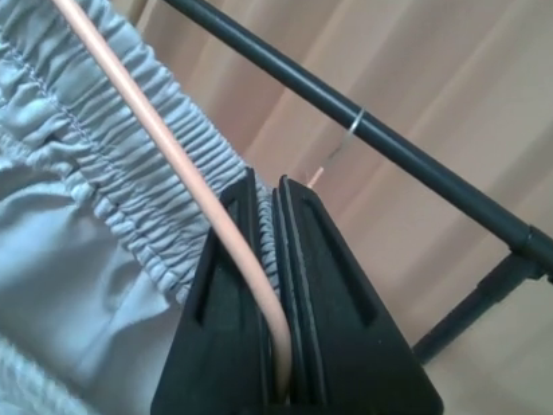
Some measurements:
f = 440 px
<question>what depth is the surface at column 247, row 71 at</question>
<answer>about 658 mm</answer>
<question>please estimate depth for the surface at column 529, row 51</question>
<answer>about 542 mm</answer>
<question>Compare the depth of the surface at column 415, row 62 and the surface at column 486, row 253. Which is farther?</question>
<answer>the surface at column 486, row 253</answer>
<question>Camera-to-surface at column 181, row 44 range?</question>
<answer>about 656 mm</answer>
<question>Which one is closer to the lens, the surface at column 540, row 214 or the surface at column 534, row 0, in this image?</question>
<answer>the surface at column 534, row 0</answer>
